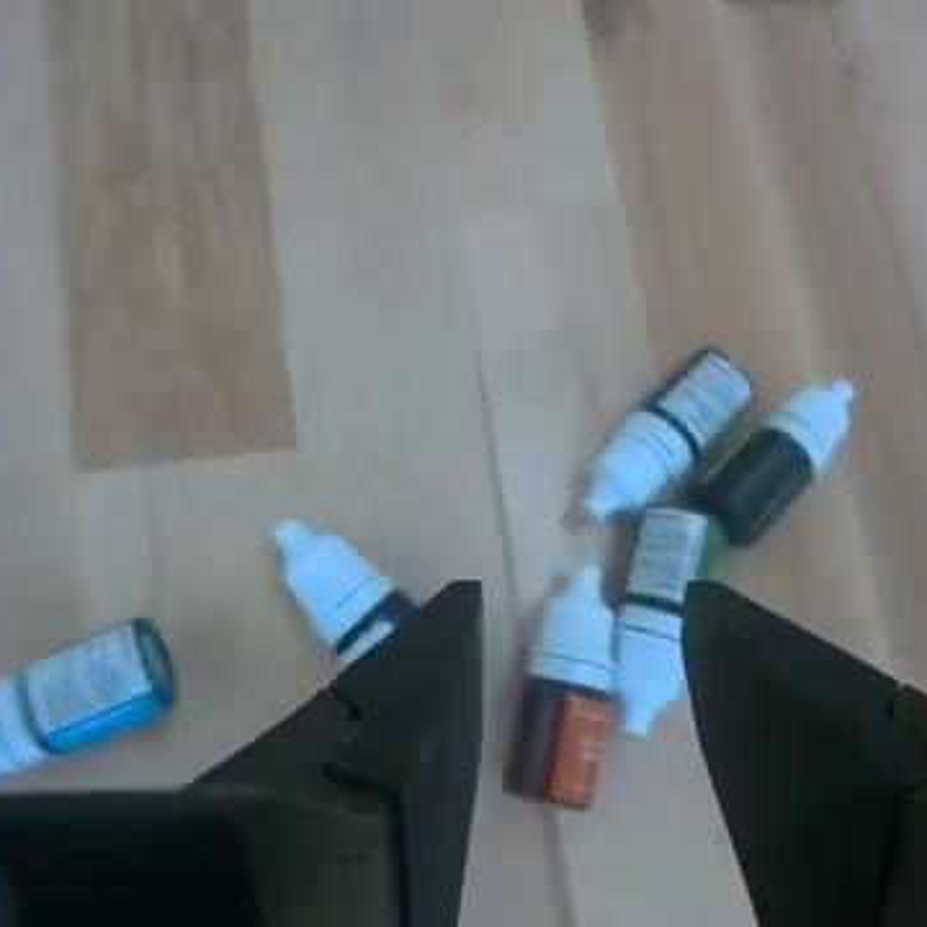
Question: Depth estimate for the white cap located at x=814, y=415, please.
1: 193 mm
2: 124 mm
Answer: 1

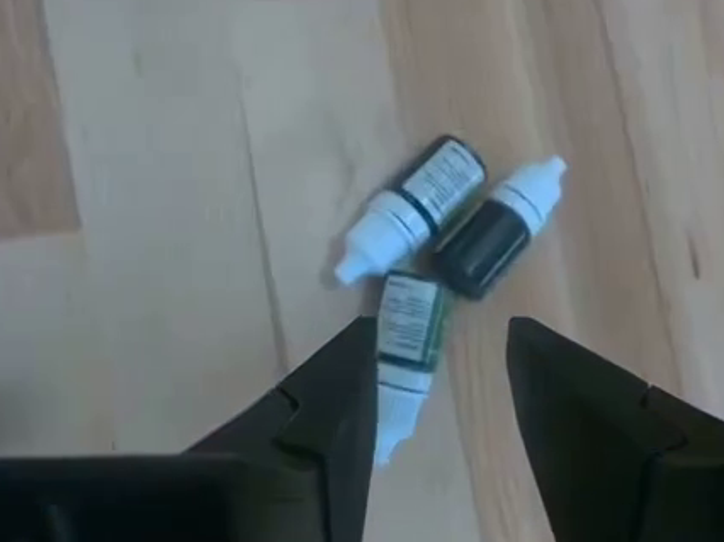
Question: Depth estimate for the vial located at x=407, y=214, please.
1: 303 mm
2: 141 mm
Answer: 2

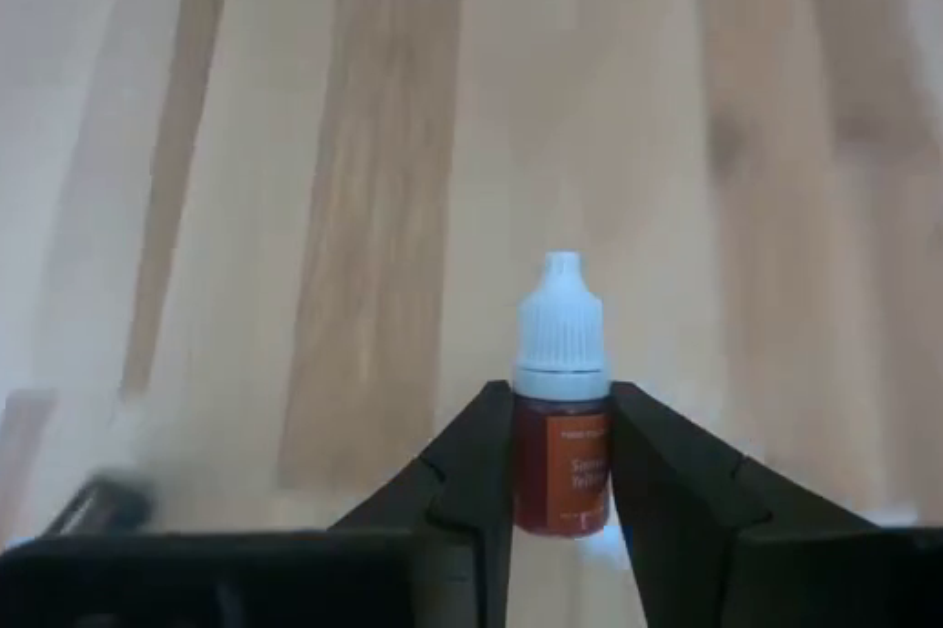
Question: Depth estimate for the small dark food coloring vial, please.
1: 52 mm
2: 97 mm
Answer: 2

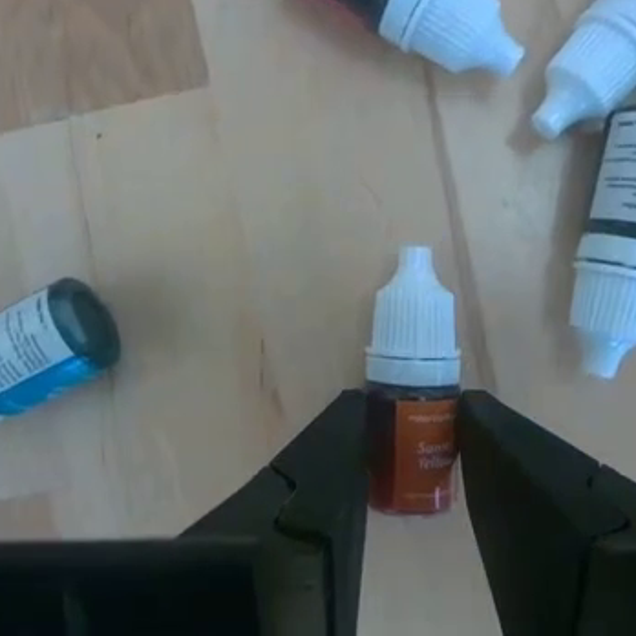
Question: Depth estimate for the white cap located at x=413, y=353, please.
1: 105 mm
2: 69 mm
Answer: 1

